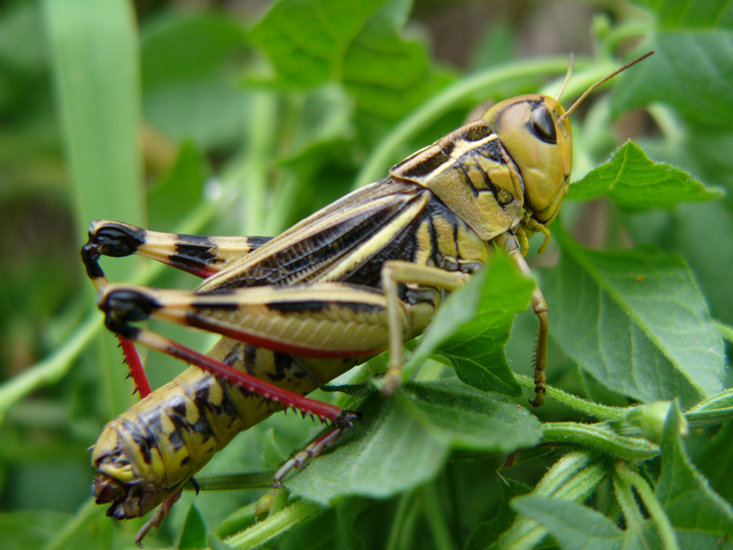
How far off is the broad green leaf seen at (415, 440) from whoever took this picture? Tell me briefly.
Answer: Maybe 38 millimetres.
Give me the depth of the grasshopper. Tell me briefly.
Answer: The grasshopper sits about 46 millimetres away.
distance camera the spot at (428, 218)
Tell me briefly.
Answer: Approximately 51 millimetres.
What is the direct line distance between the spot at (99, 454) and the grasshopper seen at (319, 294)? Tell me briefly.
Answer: I'd say 15 millimetres.
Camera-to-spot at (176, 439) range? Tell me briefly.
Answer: 44 millimetres, roughly.
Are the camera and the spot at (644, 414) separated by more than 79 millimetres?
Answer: No.
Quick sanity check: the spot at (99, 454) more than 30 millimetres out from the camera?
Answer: Yes.
